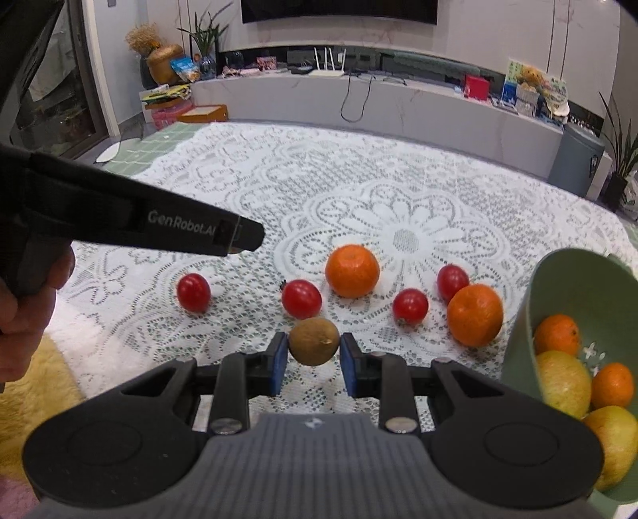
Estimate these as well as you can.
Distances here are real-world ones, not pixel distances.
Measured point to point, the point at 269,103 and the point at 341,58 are 0.54 m apart.
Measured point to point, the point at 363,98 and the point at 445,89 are 0.49 m apart.
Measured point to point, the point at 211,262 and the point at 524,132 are 1.70 m apart.
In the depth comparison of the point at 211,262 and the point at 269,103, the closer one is the point at 211,262.
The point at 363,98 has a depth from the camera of 1.46 m.
